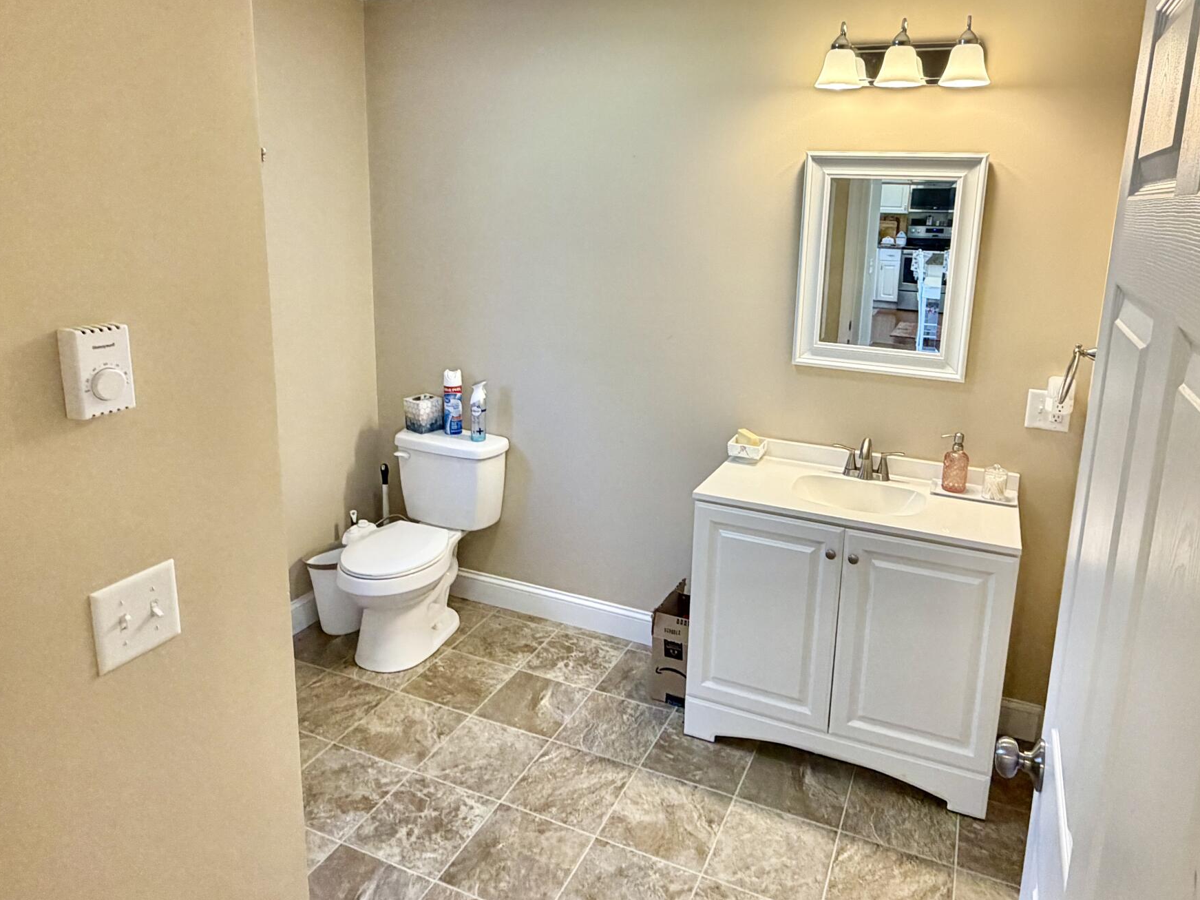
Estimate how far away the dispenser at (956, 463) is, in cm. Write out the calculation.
Endpoints: (958, 432), (952, 494)
Actual size ≈ 19.3 cm
Apparent size = √((958 − 952)² + (494 − 432)²) = 62 px
Focal length ≈ 830 px
Distance from the camera = focal length × actual size ÷ apparent size = 830 × 19.3 ÷ 62 = 258.4 cm
